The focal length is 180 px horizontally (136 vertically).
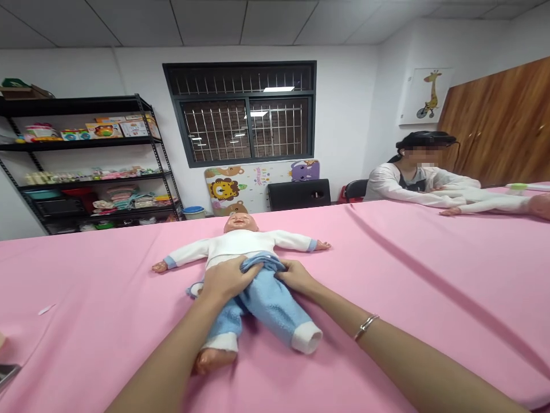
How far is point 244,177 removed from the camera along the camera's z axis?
2.298 metres

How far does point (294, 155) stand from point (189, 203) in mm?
1716

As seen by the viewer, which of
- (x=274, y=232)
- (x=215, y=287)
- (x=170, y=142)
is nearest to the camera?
(x=215, y=287)

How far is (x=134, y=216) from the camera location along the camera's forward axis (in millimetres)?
2151

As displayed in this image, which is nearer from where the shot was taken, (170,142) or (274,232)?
(274,232)

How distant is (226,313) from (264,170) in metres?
2.256

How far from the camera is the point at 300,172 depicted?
2.608m

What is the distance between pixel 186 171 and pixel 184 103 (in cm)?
99.1

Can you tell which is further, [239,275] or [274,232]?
[274,232]

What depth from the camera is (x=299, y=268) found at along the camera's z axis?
0.374 m

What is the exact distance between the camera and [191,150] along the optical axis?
2.093m

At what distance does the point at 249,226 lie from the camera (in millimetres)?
556

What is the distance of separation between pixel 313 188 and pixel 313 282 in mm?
2373

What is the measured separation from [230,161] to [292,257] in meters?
1.949

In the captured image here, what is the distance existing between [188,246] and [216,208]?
80.02 inches

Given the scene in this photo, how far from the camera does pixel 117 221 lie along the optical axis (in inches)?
85.73

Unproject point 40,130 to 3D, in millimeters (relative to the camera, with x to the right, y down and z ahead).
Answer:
(-2388, -1028, 1525)

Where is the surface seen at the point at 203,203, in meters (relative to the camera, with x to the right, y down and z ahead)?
(-0.974, -0.057, 2.348)

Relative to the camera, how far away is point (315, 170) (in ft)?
8.962

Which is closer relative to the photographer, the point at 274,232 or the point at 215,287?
the point at 215,287

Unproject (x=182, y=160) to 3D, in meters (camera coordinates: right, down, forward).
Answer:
(-1.155, -0.765, 2.123)

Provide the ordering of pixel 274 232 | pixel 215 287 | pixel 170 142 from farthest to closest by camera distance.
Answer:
1. pixel 170 142
2. pixel 274 232
3. pixel 215 287

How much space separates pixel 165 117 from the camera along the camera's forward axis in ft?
6.209
